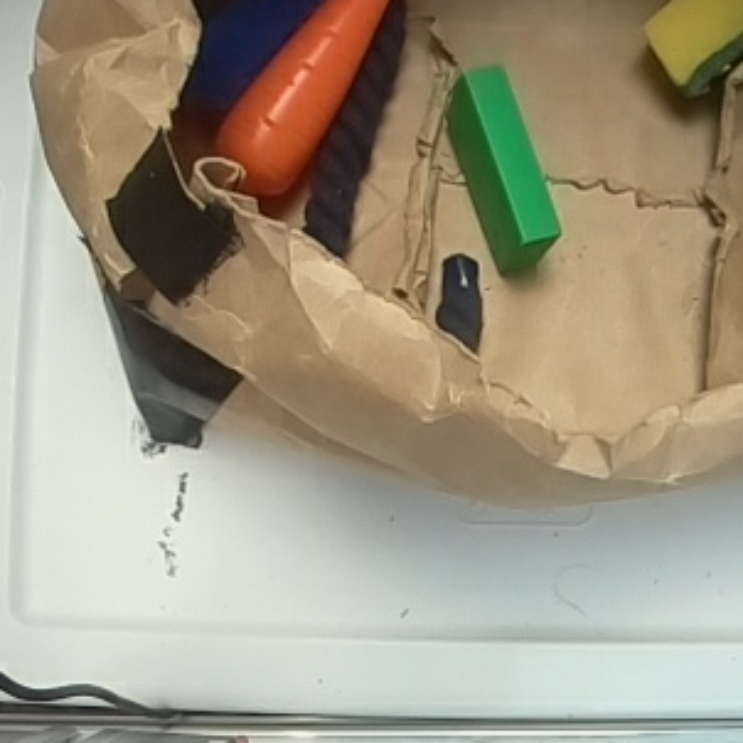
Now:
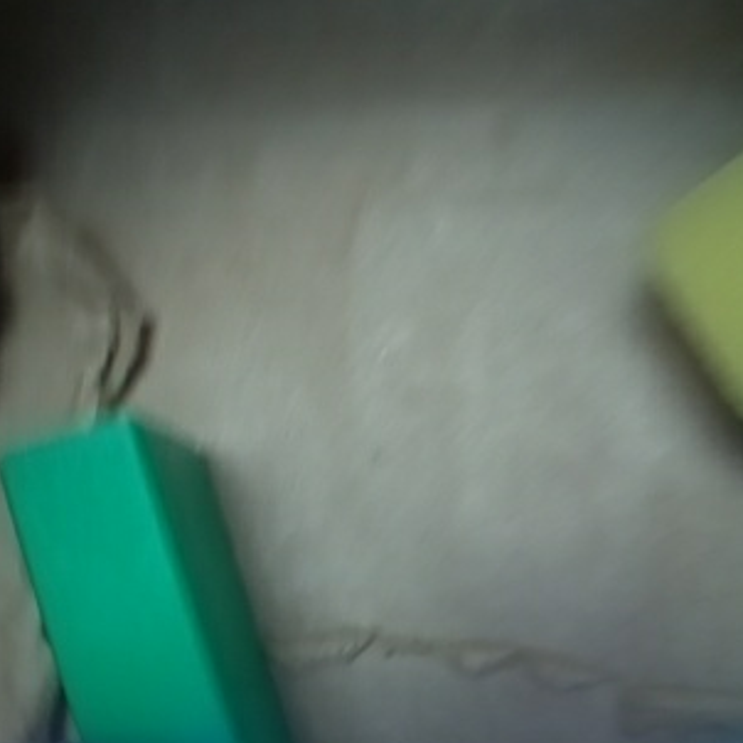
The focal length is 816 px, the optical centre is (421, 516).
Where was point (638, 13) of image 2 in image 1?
out of view
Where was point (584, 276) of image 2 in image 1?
[616, 54]
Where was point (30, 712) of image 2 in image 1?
[421, 203]
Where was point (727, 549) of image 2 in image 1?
[668, 143]
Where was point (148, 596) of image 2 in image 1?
[509, 114]
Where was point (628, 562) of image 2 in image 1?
[635, 149]
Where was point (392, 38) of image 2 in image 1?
out of view
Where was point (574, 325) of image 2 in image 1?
[613, 71]
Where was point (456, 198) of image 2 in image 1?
[572, 27]
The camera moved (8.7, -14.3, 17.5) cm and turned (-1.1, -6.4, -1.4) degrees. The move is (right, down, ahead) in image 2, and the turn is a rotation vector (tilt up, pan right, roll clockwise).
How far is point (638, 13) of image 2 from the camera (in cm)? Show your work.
Same point in image 1: out of view, so can't triangulate
Estimated depth ≈ 9.4 cm
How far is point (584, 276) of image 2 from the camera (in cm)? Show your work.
Same point in image 1: (616, 54)
Lens distortion: too large to triangulate
Estimated depth ≈ 10.2 cm
